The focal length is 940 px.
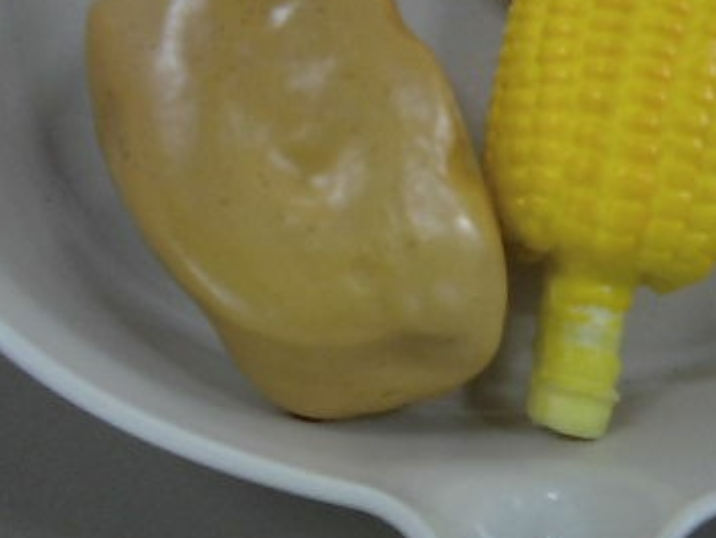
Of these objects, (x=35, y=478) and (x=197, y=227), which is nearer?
(x=197, y=227)

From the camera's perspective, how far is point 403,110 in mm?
156

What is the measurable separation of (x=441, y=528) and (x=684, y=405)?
0.07 meters

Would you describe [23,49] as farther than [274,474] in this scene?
Yes

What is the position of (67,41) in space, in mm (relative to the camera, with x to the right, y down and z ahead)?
(-58, -46, 201)

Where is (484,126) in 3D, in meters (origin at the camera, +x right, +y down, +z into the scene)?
(0.027, -0.031, 0.202)

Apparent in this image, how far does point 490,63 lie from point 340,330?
7.8 cm

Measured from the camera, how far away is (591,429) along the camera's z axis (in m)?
0.17

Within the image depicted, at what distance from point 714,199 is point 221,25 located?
88mm

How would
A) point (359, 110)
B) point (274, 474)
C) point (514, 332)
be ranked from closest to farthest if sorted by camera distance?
point (274, 474) < point (359, 110) < point (514, 332)

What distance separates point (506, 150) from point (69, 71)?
0.09 m

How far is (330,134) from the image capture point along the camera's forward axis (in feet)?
0.51

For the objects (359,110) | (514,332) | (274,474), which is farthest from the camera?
(514,332)

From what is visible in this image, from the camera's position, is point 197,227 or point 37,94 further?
point 37,94

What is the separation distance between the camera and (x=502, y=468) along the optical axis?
15.1 centimetres

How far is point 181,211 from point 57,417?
0.07 metres

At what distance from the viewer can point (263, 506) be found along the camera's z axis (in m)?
0.20

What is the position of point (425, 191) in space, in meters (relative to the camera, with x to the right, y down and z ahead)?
(0.011, -0.013, 0.154)

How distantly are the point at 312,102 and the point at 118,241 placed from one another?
62 mm

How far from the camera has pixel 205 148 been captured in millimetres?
156

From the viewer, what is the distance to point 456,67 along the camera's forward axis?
0.20 m

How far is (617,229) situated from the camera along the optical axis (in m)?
0.16

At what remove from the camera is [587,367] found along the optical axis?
6.52 inches
